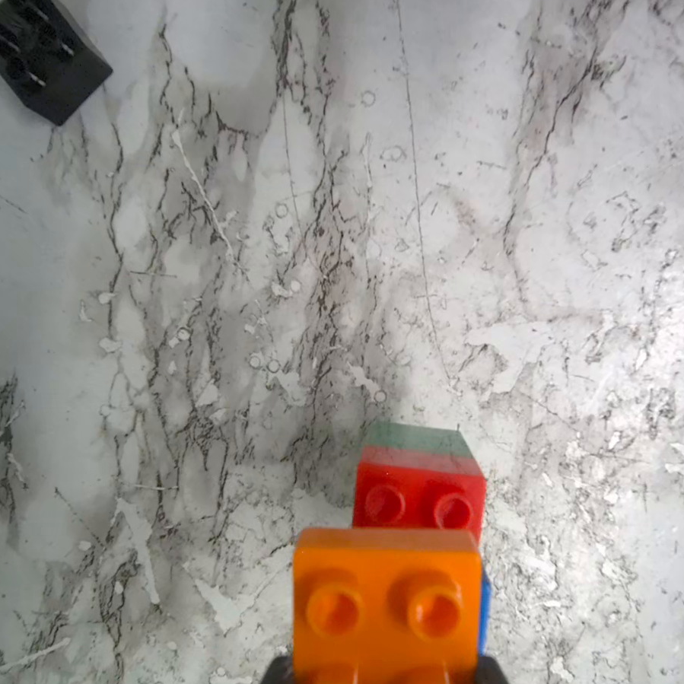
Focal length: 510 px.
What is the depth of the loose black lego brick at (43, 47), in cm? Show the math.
Actual size ≈ 3.2 cm
Opposite edges: (6, 84), (72, 19)
Apparent size = √((72 − 6)² + (84 − 19)²) = 93 px
Depth = focal length × actual size ÷ apparent size = 510 × 3.2 ÷ 93 = 17.5 cm
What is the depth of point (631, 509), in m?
0.214
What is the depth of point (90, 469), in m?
0.215
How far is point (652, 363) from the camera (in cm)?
20.7
